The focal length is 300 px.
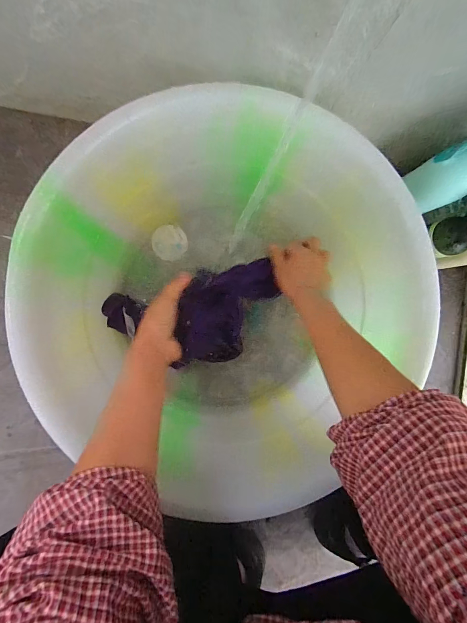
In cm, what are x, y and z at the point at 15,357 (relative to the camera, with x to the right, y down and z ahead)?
(-24.8, 5.2, 33.2)

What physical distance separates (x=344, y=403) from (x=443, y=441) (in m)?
0.107

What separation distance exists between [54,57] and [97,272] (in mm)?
275

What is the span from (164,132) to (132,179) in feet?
0.261

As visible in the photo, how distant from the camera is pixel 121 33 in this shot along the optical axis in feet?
1.088

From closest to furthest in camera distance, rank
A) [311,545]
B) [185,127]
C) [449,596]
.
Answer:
[449,596] < [185,127] < [311,545]

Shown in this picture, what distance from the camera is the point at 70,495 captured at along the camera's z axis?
9.08 inches

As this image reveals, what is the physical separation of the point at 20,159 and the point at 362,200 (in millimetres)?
552

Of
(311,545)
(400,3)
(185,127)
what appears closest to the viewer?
(400,3)

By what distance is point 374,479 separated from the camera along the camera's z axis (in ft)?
0.780

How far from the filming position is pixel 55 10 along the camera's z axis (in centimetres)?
30.7

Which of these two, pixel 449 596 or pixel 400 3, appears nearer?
pixel 449 596

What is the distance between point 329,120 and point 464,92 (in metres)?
0.157

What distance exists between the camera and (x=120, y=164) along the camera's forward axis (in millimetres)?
398

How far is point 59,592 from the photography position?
189 millimetres

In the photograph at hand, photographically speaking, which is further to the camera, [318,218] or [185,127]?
[318,218]

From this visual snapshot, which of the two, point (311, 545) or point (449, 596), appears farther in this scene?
point (311, 545)

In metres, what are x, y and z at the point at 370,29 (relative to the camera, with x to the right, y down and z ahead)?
(0.135, -0.278, 0.294)

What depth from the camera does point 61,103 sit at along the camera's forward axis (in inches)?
18.19

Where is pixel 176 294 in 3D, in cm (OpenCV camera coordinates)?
(-7.7, -2.3, 40.2)

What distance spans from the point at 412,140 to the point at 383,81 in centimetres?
14.2

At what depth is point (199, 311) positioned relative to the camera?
1.402ft

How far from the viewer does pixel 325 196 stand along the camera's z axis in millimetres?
467
